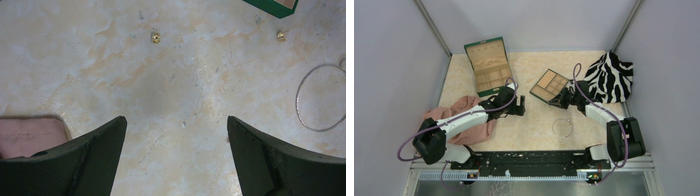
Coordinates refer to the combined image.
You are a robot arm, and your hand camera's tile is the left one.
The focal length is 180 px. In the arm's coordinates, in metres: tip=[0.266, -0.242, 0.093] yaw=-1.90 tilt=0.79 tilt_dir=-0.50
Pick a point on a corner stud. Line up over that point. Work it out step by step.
Corner stud: pixel (281, 35)
Spot straight below the gripper: (164, 107)
Offset right in the image ≈ 0.162 m
Offset up in the image ≈ 0.099 m
Image right, in the arm's axes = (cos(yaw), sin(yaw)) = (cos(-1.90), sin(-1.90)) = (-0.323, -0.946)
Image up, in the arm's axes = (-sin(yaw), cos(yaw)) = (0.946, -0.323)
Move = offset right · image right + offset up · image up = 0.162 · (-0.323, -0.946) + 0.099 · (0.946, -0.323) = (0.041, -0.185) m
Target = tip + move = (0.266, -0.242) + (0.041, -0.185) = (0.307, -0.427) m
Distance to move = √(0.041² + (-0.185)²) = 0.189 m
Lined up before the move (within 0.02 m)? 0.189 ≥ 0.02, so no
